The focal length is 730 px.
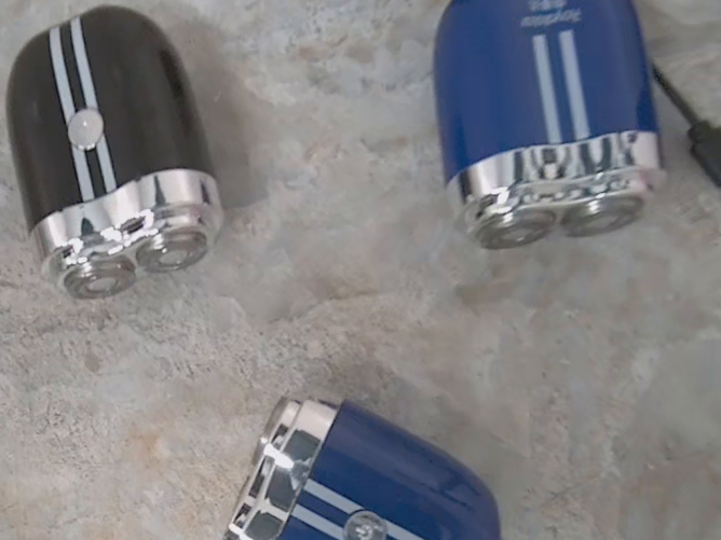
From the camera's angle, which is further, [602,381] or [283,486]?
[602,381]

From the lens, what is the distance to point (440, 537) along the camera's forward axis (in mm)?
182

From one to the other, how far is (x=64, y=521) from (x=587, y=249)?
17.9 centimetres

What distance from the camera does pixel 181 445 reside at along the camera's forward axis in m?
0.216

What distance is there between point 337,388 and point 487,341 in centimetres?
4.7

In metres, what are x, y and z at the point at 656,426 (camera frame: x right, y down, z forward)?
(0.086, 0.045, 0.223)

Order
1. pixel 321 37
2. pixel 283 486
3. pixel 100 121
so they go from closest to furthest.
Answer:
pixel 283 486
pixel 100 121
pixel 321 37

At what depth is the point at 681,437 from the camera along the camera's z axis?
0.223 metres

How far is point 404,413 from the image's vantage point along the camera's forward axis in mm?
221

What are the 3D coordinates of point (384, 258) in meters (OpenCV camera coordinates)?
(0.006, -0.002, 0.233)

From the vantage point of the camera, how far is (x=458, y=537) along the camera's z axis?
183 millimetres

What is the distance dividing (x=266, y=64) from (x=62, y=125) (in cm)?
7.2

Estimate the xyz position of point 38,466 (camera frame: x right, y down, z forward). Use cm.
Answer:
(-10.2, 5.7, 21.2)

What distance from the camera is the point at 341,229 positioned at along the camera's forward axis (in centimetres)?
23.5

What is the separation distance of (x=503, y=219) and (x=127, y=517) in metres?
0.137

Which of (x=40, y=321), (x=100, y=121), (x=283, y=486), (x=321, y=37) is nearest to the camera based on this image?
(x=283, y=486)

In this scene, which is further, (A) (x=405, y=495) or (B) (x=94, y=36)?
(B) (x=94, y=36)

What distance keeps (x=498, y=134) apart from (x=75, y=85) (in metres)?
0.116

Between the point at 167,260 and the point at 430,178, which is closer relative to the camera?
the point at 167,260

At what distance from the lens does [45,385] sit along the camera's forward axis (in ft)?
0.717

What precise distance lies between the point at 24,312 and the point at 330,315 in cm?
9.9

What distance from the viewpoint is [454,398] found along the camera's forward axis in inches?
8.79

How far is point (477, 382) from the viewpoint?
22.5cm
